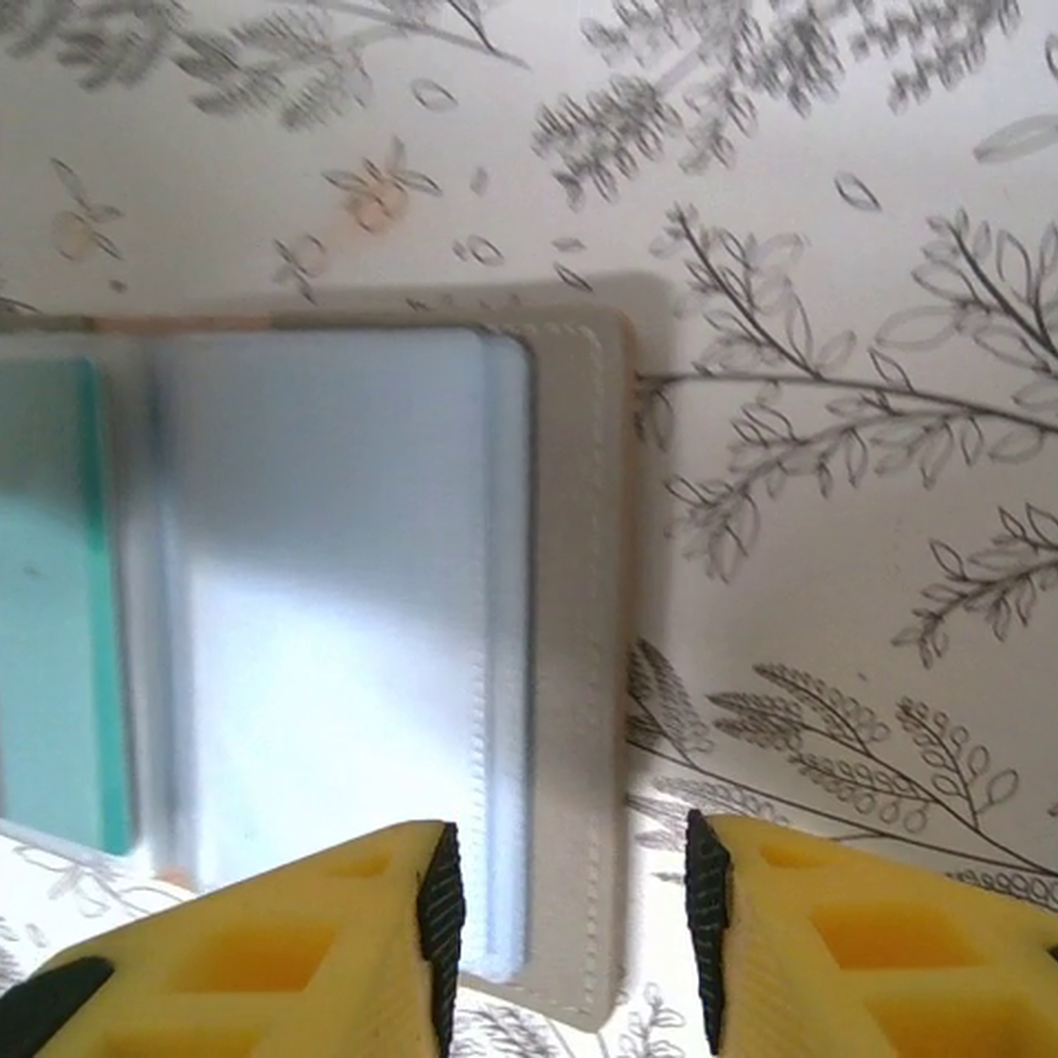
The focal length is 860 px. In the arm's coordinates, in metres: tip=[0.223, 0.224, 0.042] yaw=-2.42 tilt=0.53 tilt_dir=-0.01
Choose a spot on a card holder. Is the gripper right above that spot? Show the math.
Card holder: pixel (272, 589)
Spot straight below the gripper: (660, 760)
Error right in the image ≈ -0.061 m
Error up in the image ≈ 0.023 m
Image right, in the arm's axes = (cos(yaw), sin(yaw)) = (cos(-2.42), sin(-2.42)) = (-0.751, -0.661)
Image up, in the arm's axes = (-sin(yaw), cos(yaw)) = (0.661, -0.751)
Move = error right * image right + error up * image up = -0.061 * (-0.751, -0.661) + 0.023 * (0.661, -0.751) = (0.061, 0.023) m
New position = tip + move = (0.223, 0.224) + (0.061, 0.023) = (0.284, 0.247) m
Length of the move = sqrt(0.061^2 + 0.023^2) = 0.065 m
Lined up (within 0.02 m)? 0.065 >= 0.02, so no
